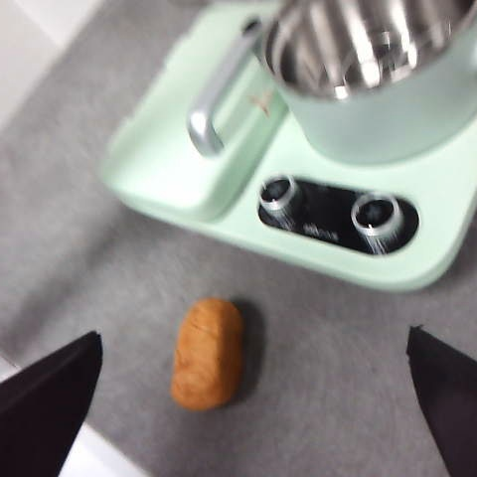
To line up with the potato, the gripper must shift left.
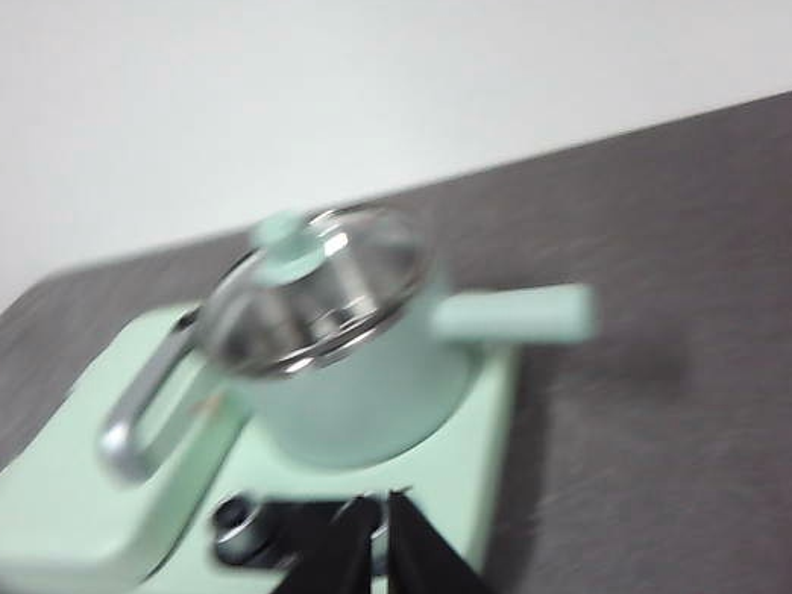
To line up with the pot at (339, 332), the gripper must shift left.
